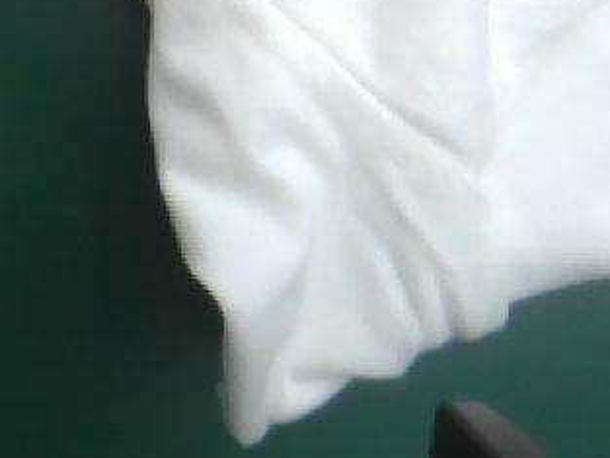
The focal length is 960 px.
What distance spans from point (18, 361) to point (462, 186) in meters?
0.093

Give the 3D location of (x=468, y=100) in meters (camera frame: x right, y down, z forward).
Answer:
(0.025, -0.020, 0.155)

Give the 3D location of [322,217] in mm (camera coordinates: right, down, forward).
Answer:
(3, -2, 154)

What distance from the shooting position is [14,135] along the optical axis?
179 mm

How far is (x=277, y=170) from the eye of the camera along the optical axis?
0.148 m

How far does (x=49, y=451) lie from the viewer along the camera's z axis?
0.193m

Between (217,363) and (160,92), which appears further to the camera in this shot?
(217,363)

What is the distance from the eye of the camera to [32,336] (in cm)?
18.7

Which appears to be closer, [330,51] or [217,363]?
[330,51]

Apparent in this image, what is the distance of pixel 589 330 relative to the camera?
21.0 centimetres

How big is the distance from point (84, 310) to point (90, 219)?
0.061 feet

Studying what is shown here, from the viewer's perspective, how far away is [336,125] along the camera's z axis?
0.151 metres

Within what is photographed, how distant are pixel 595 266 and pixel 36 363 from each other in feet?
0.353

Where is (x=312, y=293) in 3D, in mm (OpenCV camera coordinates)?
(1, 11, 160)

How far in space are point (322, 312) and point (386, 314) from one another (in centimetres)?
1.0

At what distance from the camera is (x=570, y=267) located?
182 millimetres

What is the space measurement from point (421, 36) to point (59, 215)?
0.078 meters

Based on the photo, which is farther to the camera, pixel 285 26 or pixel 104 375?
pixel 104 375

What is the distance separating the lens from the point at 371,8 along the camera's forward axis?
15.1cm

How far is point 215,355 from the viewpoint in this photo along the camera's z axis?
0.642 ft
